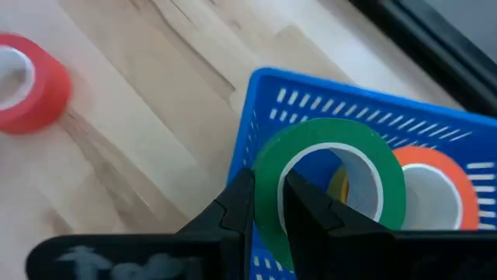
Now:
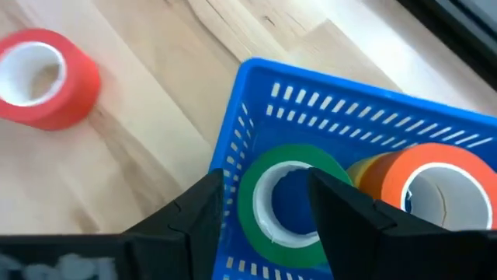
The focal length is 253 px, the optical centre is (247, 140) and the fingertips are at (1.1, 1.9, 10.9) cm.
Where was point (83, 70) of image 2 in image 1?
[52, 74]
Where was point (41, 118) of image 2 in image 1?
[8, 121]
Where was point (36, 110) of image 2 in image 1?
[3, 114]
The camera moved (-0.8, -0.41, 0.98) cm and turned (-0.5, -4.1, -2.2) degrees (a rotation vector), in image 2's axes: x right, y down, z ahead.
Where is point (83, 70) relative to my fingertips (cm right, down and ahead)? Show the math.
Same point in image 1: (52, 74)
Lens distortion: small
Without the rotation = (52, 74) rotated by (0.5, 4.1, 2.2) degrees = (82, 68)
Shift in y = 68 - 70 = -2 px, too small to triangulate
Estimated depth ~ 16.0 cm
Right of the camera = (x - centre x) * depth / focal length = (83 - 247) * 16.0 / 253 = -10.4 cm
Down from the camera = (y - centre y) * depth / focal length = (70 - 140) * 16.0 / 253 = -4.4 cm
Offset = (right, down, depth) - fingertips = (-10.4, -4.4, 16.0) - (1.1, 1.9, 10.9) = (-11.5, -6.3, 5.1) cm
Between the fingers? no
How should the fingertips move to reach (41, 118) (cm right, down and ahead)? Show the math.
Same point in image 1: (8, 121)
Lens distortion: small
Without the rotation = (8, 121) rotated by (0.5, 4.1, 2.2) degrees = (41, 112)
Shift in y = 112 - 118 = -6 px, too small to triangulate
Estimated depth ~ 15.1 cm
Right of the camera ~ -12.5 cm
Down from the camera ~ -1.3 cm
Offset = (right, down, depth) - fingertips = (-12.5, -1.3, 15.1) - (1.1, 1.9, 10.9) = (-13.6, -3.2, 4.2) cm
Between the fingers? no
